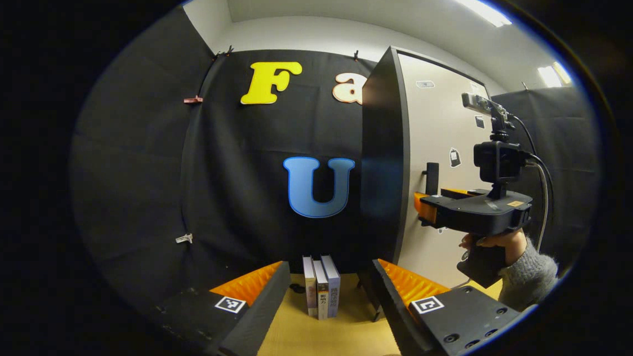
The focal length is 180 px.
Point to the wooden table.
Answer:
(321, 343)

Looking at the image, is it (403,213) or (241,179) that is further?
(241,179)

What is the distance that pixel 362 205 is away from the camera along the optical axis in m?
0.625

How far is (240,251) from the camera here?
0.724 m

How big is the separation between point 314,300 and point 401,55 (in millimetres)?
820

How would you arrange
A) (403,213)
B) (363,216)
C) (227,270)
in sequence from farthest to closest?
(227,270) > (363,216) > (403,213)

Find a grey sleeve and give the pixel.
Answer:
(529, 279)

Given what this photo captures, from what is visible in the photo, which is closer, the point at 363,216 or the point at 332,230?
the point at 363,216

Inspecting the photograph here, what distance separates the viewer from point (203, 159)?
681 mm

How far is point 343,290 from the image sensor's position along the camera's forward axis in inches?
24.83

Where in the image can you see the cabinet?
(385, 160)

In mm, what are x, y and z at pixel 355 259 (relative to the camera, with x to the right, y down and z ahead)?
(189, 463, 785)

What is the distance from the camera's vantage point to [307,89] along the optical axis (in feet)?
2.517

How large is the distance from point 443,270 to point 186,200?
102.2cm

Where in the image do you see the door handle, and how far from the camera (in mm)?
(431, 178), 293 mm

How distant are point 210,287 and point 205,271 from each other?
12.9cm

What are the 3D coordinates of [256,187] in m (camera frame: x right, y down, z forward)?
(-0.259, 0.046, 0.736)

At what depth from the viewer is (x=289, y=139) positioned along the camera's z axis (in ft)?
2.470

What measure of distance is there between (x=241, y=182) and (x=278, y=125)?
1.065 feet

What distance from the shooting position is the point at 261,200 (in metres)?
0.738

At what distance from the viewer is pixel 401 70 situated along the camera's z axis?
315 millimetres
